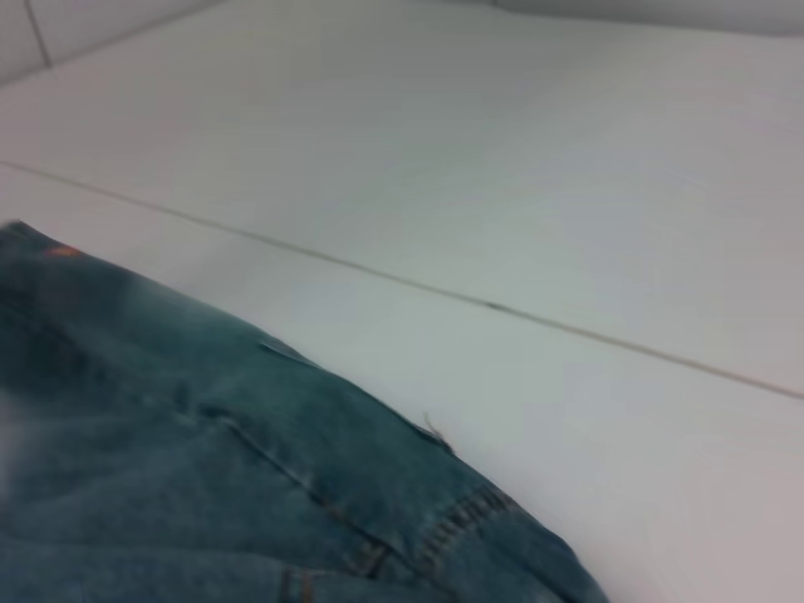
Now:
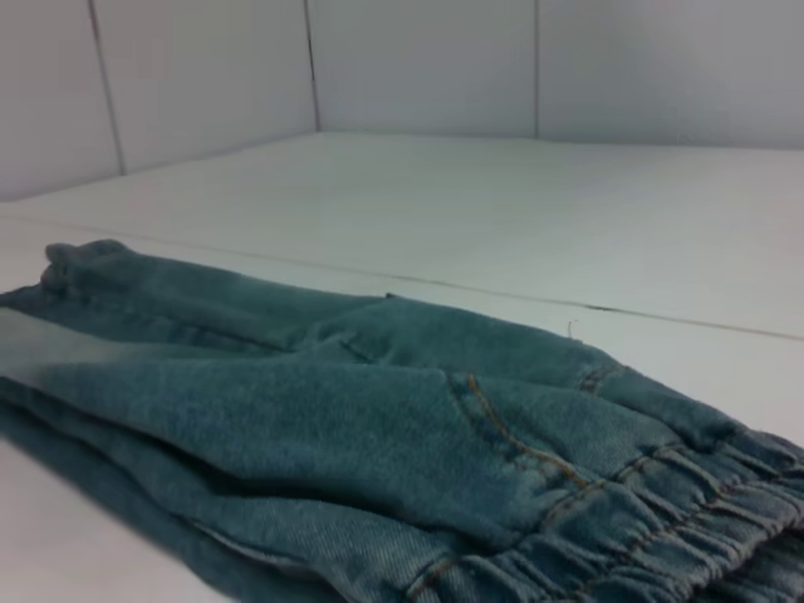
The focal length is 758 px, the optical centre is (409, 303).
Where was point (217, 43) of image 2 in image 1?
out of view
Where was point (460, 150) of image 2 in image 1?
[406, 28]
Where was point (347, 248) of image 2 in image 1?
[260, 201]
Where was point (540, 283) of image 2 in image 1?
[442, 263]
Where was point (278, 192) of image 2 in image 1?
[203, 104]
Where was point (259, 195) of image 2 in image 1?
[182, 108]
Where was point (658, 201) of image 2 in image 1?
[593, 122]
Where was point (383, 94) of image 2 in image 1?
out of view
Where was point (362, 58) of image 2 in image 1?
out of view
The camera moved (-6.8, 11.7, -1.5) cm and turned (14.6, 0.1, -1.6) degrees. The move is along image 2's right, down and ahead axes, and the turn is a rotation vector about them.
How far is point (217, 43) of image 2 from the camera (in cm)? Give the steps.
In image 1: out of view, so can't triangulate
Depth: about 104.4 cm
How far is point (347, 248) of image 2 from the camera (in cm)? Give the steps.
In image 1: (260, 201)
Lens distortion: small
Without the rotation = (260, 201) rotated by (-14.6, -0.1, 1.6) degrees = (259, 391)
Parallax in y = 391 - 248 = 143 px
Pixels from centre = 391 - 303 = 88 px
Depth = (focal length * move down - pixels from centre * move ahead) / parallax = (758 * 11.7 - 88 * (-1.5)) / 143 = (8868.6 - (-132)) / 143 = 9000.6 / 143 = 62.9 cm
